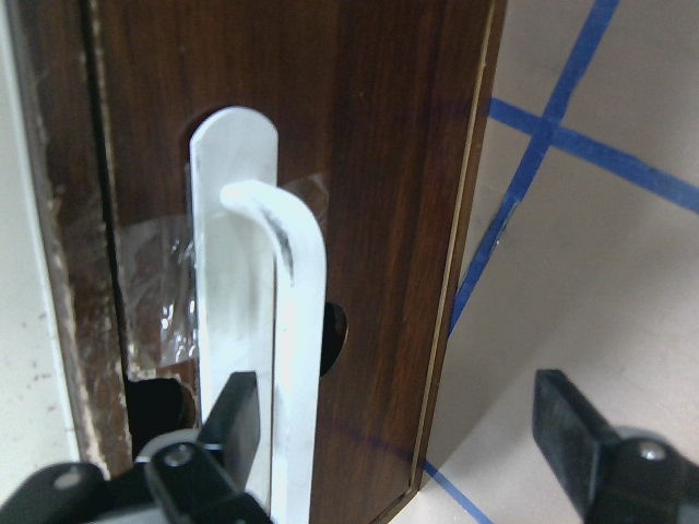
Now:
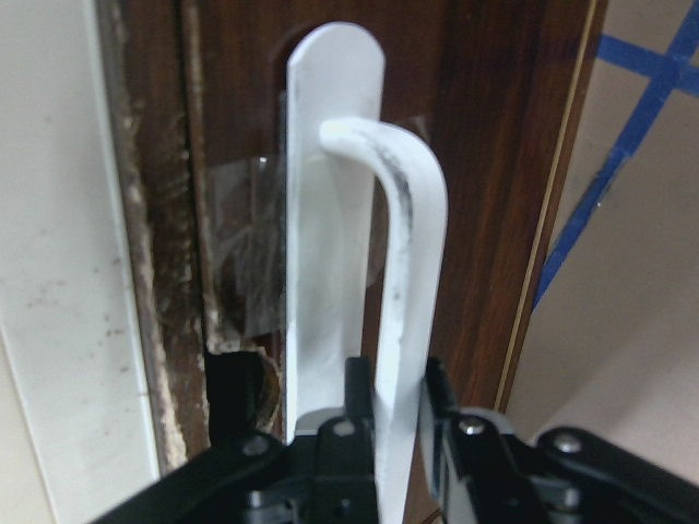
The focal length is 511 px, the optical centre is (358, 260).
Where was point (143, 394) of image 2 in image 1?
[70, 430]
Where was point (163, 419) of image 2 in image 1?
[88, 451]
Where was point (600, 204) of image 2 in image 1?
[498, 242]
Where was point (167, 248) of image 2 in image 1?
[88, 304]
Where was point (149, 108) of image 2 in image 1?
[69, 192]
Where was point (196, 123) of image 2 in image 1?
[111, 201]
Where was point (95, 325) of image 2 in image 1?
[24, 371]
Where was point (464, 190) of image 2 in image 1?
[370, 235]
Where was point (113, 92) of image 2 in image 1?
[37, 180]
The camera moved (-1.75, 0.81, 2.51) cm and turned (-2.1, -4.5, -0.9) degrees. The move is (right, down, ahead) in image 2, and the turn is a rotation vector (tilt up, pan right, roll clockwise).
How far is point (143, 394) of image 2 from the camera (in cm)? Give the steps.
Match in image 1: (70, 430)
Lens distortion: small
Without the rotation = (70, 430) rotated by (2.1, 4.5, 0.9) degrees = (121, 399)
Shift in x = 121 - 143 = -22 px
Pixels from centre = 121 - 358 = -237 px
Depth = (focal length × move right - pixels from centre × move ahead) / shift = (511 × (-1.75) - (-237) × 2.51) / (-22) = (-894.25 - (-594.87)) / (-22) = -299.38 / (-22) = 13.6 cm
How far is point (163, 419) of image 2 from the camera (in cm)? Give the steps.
Match in image 1: (88, 451)
Lens distortion: small
Without the rotation = (88, 451) rotated by (2.1, 4.5, 0.9) degrees = (138, 420)
Shift in x = 138 - 163 = -25 px
Pixels from centre = 138 - 358 = -220 px
Depth = (focal length × move right - pixels from centre × move ahead) / shift = (511 × (-1.75) - (-220) × 2.51) / (-25) = (-894.25 - (-552.2)) / (-25) = -342.05 / (-25) = 13.7 cm
